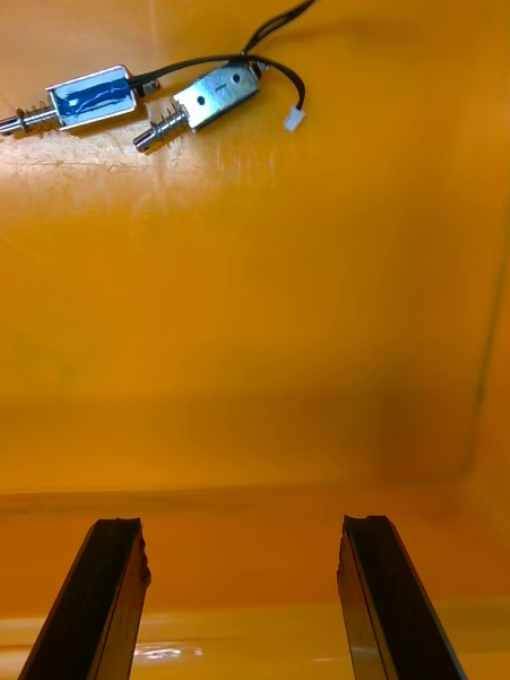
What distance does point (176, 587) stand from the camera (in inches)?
7.27

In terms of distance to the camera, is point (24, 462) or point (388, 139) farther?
point (24, 462)

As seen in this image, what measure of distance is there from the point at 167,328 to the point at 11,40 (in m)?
0.125

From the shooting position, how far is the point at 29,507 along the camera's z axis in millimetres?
223

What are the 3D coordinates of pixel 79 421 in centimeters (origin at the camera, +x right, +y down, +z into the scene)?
(-8.5, 3.9, 21.4)

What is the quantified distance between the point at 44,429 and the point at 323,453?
13.8cm

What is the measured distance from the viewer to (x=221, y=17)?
0.159 meters

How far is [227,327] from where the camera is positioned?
0.663ft

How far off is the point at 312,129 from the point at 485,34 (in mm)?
75

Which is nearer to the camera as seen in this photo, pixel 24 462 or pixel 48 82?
pixel 48 82

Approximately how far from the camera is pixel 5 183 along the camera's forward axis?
174 millimetres

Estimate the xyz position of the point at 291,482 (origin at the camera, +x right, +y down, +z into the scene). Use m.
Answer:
(0.019, 0.074, 0.234)

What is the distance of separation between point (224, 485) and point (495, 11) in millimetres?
237

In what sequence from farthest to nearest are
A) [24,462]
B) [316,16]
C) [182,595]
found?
[24,462] → [182,595] → [316,16]

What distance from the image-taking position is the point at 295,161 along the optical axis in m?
0.179

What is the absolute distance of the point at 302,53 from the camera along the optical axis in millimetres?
165

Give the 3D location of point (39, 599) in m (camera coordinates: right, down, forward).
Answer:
(-0.087, 0.104, 0.179)

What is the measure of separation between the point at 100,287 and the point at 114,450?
83mm

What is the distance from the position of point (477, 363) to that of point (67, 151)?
20.7 cm

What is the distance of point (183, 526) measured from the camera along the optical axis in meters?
0.215

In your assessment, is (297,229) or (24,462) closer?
(297,229)

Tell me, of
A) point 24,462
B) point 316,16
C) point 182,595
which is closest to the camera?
point 316,16

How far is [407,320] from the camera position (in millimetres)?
207
